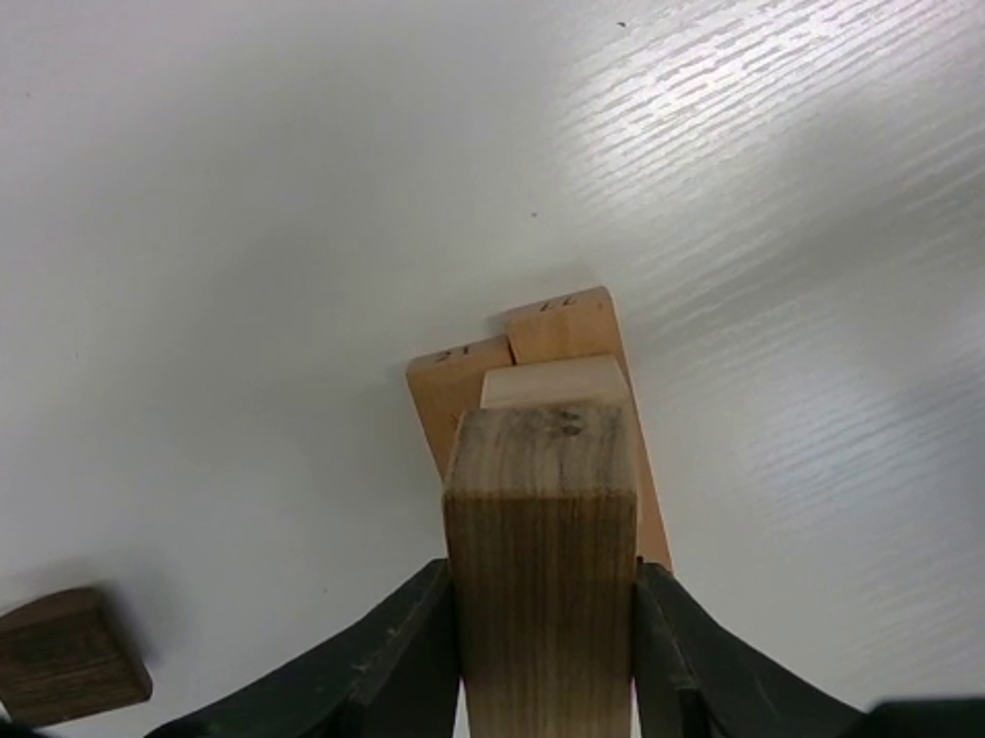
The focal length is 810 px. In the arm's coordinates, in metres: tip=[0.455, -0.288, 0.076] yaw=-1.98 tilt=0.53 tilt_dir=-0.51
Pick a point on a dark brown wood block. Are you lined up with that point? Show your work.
Dark brown wood block: pixel (58, 662)
Where the gripper would land: (544, 573)
Gap right in the picture ≈ -0.122 m
Gap up in the picture ≈ -0.044 m
Picture right, in the arm's axes = (cos(yaw), sin(yaw)) = (cos(-1.98), sin(-1.98)) = (-0.398, -0.917)
Picture up, in the arm's axes = (-sin(yaw), cos(yaw)) = (0.917, -0.398)
Move = gap right * picture right + gap up * picture up = -0.122 * (-0.398, -0.917) + (-0.044) * (0.917, -0.398) = (0.008, 0.129) m
Goal = tip + move = (0.455, -0.288) + (0.008, 0.129) = (0.463, -0.159) m
Distance to move = sqrt(0.008^2 + 0.129^2) = 0.129 m
Lined up (within 0.02 m)? 0.129 >= 0.02, so no
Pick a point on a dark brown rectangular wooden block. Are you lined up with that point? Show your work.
Dark brown rectangular wooden block: pixel (542, 481)
Where the gripper would land: (544, 573)
Gap right in the picture ≈ 0.000 m
Gap up in the picture ≈ 0.025 m
Picture right, in the arm's axes = (cos(yaw), sin(yaw)) = (cos(-1.98), sin(-1.98)) = (-0.398, -0.917)
Picture up, in the arm's axes = (-sin(yaw), cos(yaw)) = (0.917, -0.398)
Move = gap right * picture right + gap up * picture up = 0.000 * (-0.398, -0.917) + 0.025 * (0.917, -0.398) = (0.023, -0.010) m
Goal = tip + move = (0.455, -0.288) + (0.023, -0.010) = (0.478, -0.298) m
Distance to move = sqrt(0.023^2 + (-0.010)^2) = 0.025 m
Lined up (within 0.02 m)? 0.025 >= 0.02, so no
